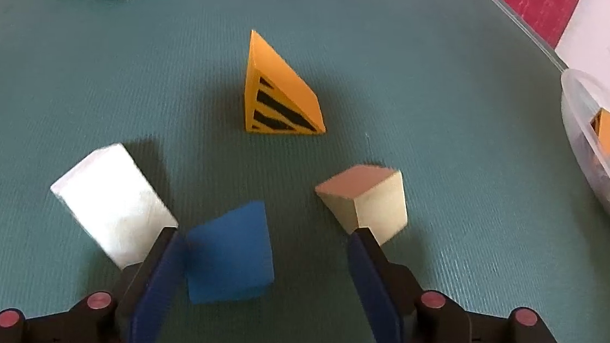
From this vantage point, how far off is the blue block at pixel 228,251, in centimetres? about 11.0 centimetres
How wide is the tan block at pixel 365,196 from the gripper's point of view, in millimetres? about 33 millimetres
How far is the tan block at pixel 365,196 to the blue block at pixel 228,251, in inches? about 2.2 inches
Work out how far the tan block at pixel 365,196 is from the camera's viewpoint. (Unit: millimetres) about 127 millimetres
